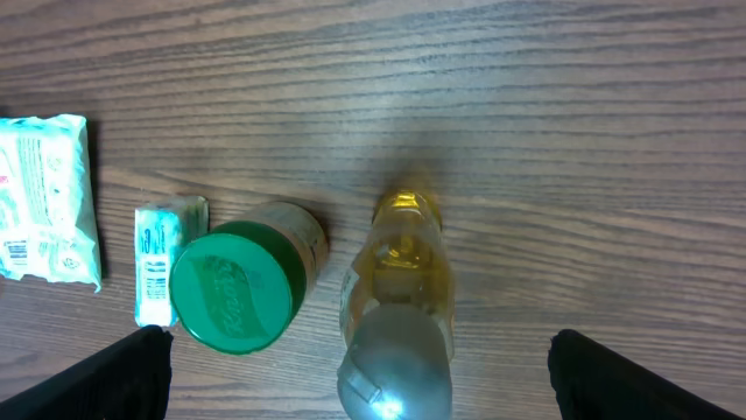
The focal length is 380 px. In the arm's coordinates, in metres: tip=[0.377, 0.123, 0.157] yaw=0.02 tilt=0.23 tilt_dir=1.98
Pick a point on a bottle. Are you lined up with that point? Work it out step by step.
Bottle: at (396, 257)
Spot straight below the gripper: (371, 329)
Gap right in the picture ~ 0.006 m
Gap up in the picture ~ 0.009 m
Picture right, in the arm's axes = (cos(yaw), sin(yaw)) = (cos(0.02), sin(0.02)) = (1.000, 0.020)
Picture up, in the arm's axes = (-sin(yaw), cos(yaw)) = (-0.020, 1.000)
Move = gap right * picture right + gap up * picture up = 0.006 * (1.000, 0.020) + 0.009 * (-0.020, 1.000) = (0.006, 0.009) m
Goal = tip + move = (0.377, 0.123) + (0.006, 0.009) = (0.383, 0.132) m
Length of the move = sqrt(0.006**2 + 0.009**2) = 0.011 m
Lined up (within 0.02 m)? 0.011 < 0.02, so yes
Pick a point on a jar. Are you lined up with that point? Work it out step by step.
Jar: at (233, 291)
Spot straight below the gripper: (371, 329)
Gap right in the picture ~ -0.075 m
Gap up in the picture ~ -0.027 m, ignoring height (the point only appears above the landing spot because of the viewpoint)
Picture right, in the arm's axes = (cos(yaw), sin(yaw)) = (cos(0.02), sin(0.02)) = (1.000, 0.020)
Picture up, in the arm's axes = (-sin(yaw), cos(yaw)) = (-0.020, 1.000)
Move = gap right * picture right + gap up * picture up = -0.075 * (1.000, 0.020) + (-0.027) * (-0.020, 1.000) = (-0.074, -0.029) m
Goal = tip + move = (0.377, 0.123) + (-0.074, -0.029) = (0.303, 0.094) m
Length of the move = sqrt((-0.074)**2 + (-0.029)**2) = 0.079 m
Lined up (within 0.02 m)? 0.079 >= 0.02, so no
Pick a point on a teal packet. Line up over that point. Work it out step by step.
Teal packet: at (42, 200)
Spot straight below the gripper: (371, 329)
Gap right in the picture ~ -0.238 m
Gap up in the picture ~ 0.004 m
Picture right, in the arm's axes = (cos(yaw), sin(yaw)) = (cos(0.02), sin(0.02)) = (1.000, 0.020)
Picture up, in the arm's axes = (-sin(yaw), cos(yaw)) = (-0.020, 1.000)
Move = gap right * picture right + gap up * picture up = -0.238 * (1.000, 0.020) + 0.004 * (-0.020, 1.000) = (-0.238, -0.001) m
Goal = tip + move = (0.377, 0.123) + (-0.238, -0.001) = (0.139, 0.122) m
Length of the move = sqrt((-0.238)**2 + (-0.001)**2) = 0.238 m
Lined up to begin with (within 0.02 m)? 0.238 >= 0.02, so no
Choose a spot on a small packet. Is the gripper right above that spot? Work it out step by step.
Small packet: at (153, 257)
Spot straight below the gripper: (371, 329)
Gap right in the picture ~ -0.139 m
Gap up in the picture ~ -0.022 m, ignoring height (the point only appears above the landing spot because of the viewpoint)
Picture right, in the arm's axes = (cos(yaw), sin(yaw)) = (cos(0.02), sin(0.02)) = (1.000, 0.020)
Picture up, in the arm's axes = (-sin(yaw), cos(yaw)) = (-0.020, 1.000)
Move = gap right * picture right + gap up * picture up = -0.139 * (1.000, 0.020) + (-0.022) * (-0.020, 1.000) = (-0.139, -0.025) m
Goal = tip + move = (0.377, 0.123) + (-0.139, -0.025) = (0.238, 0.098) m
Length of the move = sqrt((-0.139)**2 + (-0.025)**2) = 0.141 m
Lined up (within 0.02 m)? 0.141 >= 0.02, so no
